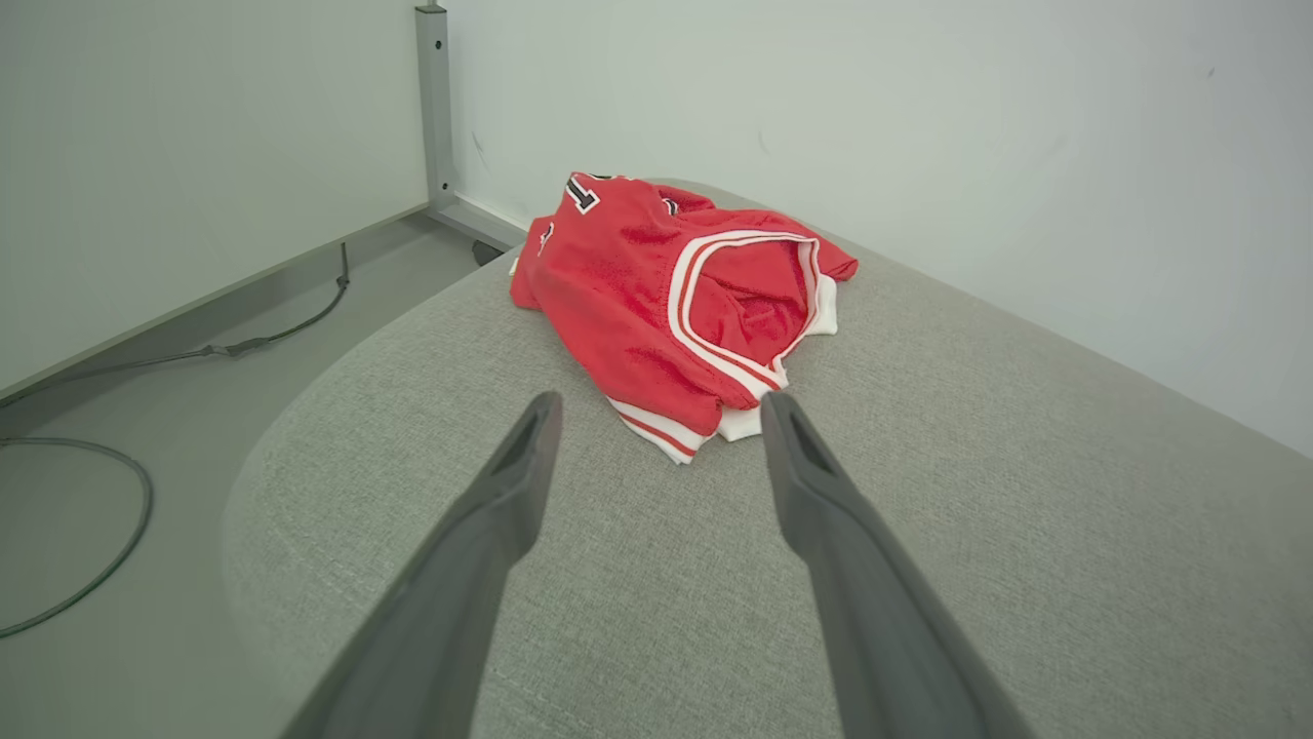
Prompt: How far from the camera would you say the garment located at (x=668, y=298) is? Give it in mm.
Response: 282mm

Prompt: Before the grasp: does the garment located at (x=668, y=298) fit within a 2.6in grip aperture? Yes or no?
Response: No

